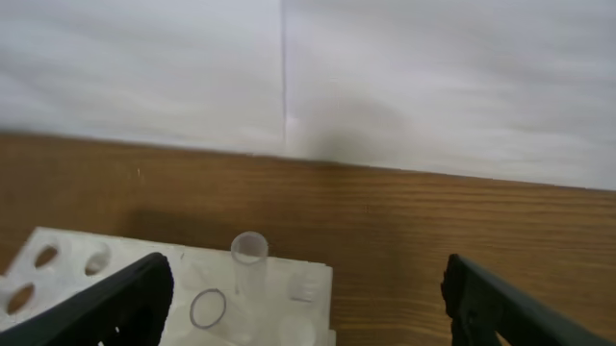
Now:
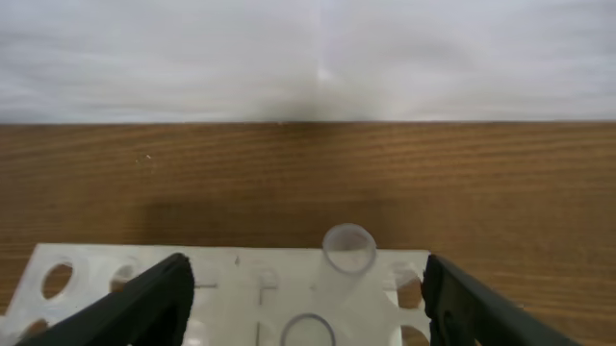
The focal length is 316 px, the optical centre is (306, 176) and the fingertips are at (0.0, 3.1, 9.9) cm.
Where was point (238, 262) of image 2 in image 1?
[182, 257]
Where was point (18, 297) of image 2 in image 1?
[16, 266]
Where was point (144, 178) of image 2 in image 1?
[133, 188]
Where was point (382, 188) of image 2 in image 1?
[332, 220]
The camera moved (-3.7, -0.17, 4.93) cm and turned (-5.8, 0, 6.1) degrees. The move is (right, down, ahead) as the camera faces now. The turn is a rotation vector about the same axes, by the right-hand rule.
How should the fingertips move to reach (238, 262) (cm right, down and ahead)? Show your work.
Same point in image 1: (182, 257)
Lens distortion: small
With the camera's turn undone = (182, 257) rotated by (5.8, 0, -6.1) degrees = (192, 236)
Parallax in x = 192 - 238 = -46 px
Pixels from centre = 192 - 306 = -114 px
Depth = (focal length * move right - pixels from centre * move ahead) / parallax = (316 * (-3.7) - (-114) * 4.93) / (-46) = (-1169.2 - (-562.02)) / (-46) = -607.18 / (-46) = 13.2 cm
Right of the camera = (x - centre x) * depth / focal length = (238 - 306) * 13.2 / 316 = -2.8 cm
Down from the camera = (y - centre y) * depth / focal length = (262 - 176) * 13.2 / 316 = 3.6 cm
From the fingertips = (right, down, depth) - fingertips = (-2.8, 3.6, 13.2) - (0.0, 3.1, 9.9) = (-2.8, 0.5, 3.3) cm
Would closing now pinch that exact spot? no
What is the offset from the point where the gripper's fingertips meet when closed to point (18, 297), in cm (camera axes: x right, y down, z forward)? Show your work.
Same point in image 1: (16, 266)
Lens distortion: small
With the camera's turn undone = (16, 266) rotated by (5.8, 0, -6.1) degrees = (33, 261)
Parallax in y = 261 - 297 = -36 px
Pixels from centre = 261 - 176 = 85 px
Depth = (focal length * move down - pixels from centre * move ahead) / parallax = (316 * (-0.17) - 85 * 4.93) / (-36) = (-53.72 - 419.05) / (-36) = -472.77 / (-36) = 13.1 cm
Right of the camera = (x - centre x) * depth / focal length = (18 - 306) * 13.1 / 316 = -11.9 cm
Down from the camera = (y - centre y) * depth / focal length = (297 - 176) * 13.1 / 316 = 5.0 cm
From the fingertips = (right, down, depth) - fingertips = (-11.9, 5.0, 13.1) - (0.0, 3.1, 9.9) = (-11.9, 1.9, 3.2) cm
Would closing now pinch that exact spot? no
